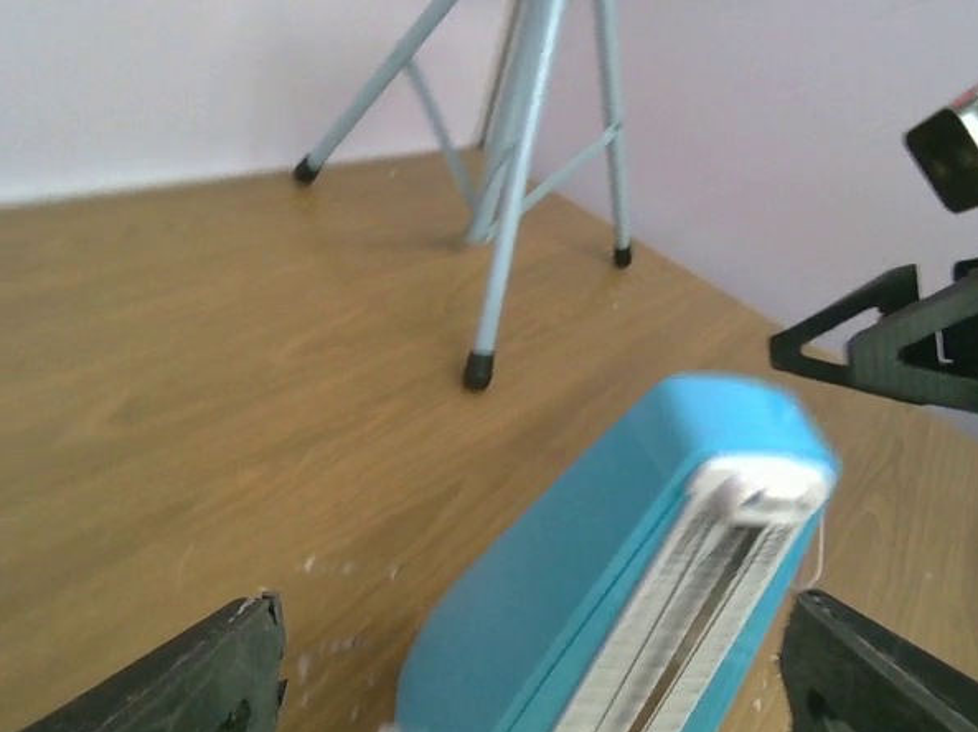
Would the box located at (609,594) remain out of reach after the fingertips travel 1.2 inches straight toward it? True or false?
true
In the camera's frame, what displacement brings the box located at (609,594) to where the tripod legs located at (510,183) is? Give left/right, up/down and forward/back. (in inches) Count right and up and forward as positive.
[-1.1, 7.1, 10.5]
